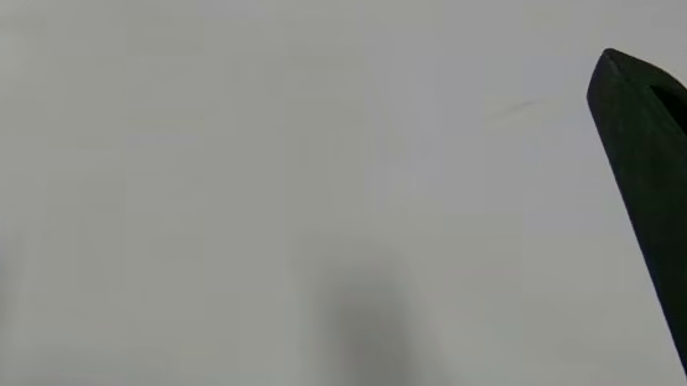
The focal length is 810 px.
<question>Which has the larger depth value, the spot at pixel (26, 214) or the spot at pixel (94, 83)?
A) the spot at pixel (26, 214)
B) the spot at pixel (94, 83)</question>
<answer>B</answer>
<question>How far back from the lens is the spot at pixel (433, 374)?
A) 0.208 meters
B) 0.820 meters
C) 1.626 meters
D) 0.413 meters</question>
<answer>A</answer>
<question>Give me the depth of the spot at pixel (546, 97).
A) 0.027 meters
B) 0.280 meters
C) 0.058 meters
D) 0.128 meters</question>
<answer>B</answer>
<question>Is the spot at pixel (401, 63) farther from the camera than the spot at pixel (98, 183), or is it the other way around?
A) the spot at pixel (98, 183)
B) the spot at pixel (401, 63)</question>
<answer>B</answer>
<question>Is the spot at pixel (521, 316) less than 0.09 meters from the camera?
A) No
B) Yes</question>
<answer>A</answer>
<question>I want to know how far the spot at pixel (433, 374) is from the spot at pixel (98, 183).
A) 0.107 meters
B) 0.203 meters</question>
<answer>A</answer>
